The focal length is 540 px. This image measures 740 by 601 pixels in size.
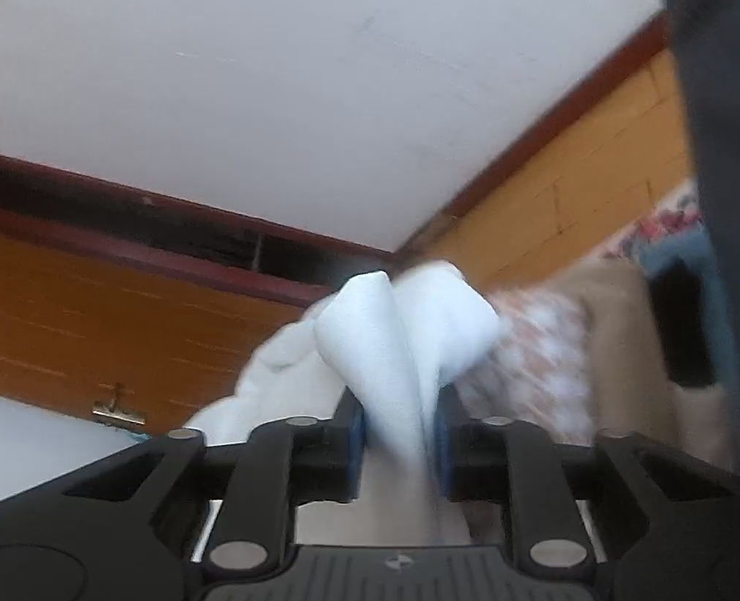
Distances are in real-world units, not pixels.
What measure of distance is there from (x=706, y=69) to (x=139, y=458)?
0.13 metres

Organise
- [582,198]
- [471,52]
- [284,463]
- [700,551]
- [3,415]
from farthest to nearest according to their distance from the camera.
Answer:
[3,415] > [582,198] > [471,52] > [284,463] > [700,551]

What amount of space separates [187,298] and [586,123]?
5.879 feet

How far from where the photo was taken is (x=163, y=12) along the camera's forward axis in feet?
3.00

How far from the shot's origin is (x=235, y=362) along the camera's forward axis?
7.353 feet

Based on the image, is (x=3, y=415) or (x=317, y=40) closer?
(x=317, y=40)

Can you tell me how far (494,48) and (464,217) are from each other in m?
0.73

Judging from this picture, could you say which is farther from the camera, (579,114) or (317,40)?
(579,114)

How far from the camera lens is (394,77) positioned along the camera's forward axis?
1.04m

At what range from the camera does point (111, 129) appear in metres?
1.29

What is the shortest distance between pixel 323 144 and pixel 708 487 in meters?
1.28

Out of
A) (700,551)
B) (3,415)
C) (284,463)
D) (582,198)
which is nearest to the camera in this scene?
(700,551)

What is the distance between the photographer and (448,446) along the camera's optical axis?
0.10 meters

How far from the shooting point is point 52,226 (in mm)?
2225

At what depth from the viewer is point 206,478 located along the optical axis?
8.7 cm

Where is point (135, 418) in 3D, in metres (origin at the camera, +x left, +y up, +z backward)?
(0.919, -0.469, -1.991)

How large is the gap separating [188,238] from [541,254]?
1.70 m

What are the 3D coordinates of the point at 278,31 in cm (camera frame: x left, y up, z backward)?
(18.0, 50.9, -95.3)

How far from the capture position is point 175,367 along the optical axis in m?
2.15

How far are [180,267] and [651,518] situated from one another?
249.6cm

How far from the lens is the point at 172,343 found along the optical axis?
2.20 m

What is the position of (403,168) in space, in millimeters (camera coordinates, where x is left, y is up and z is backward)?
(-82, 324, -1329)

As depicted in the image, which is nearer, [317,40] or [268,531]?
[268,531]
